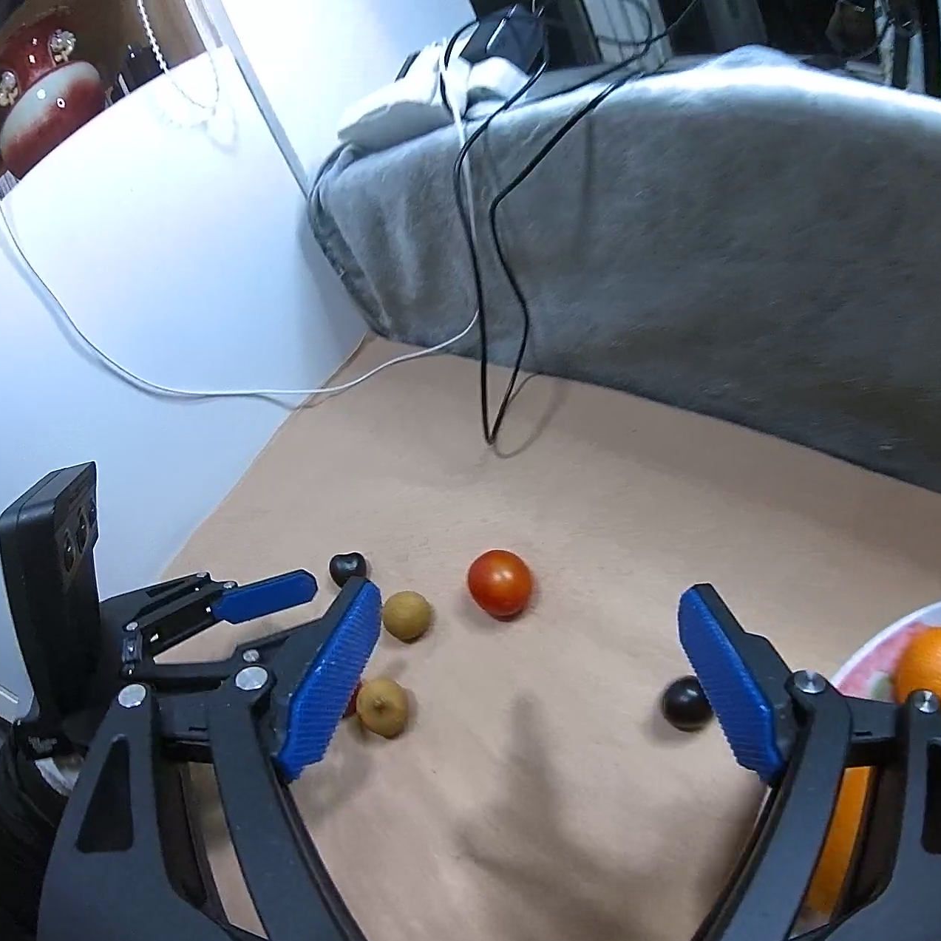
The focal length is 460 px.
If someone at the camera is told to take the rightmost of the two, which do they pick, the plum located at 685,704 or the tomato located at 498,582?
=> the plum
If you scanned the image starting at its right edge, which would you reach last, the plum located at 685,704 or the tomato located at 498,582?
=> the tomato
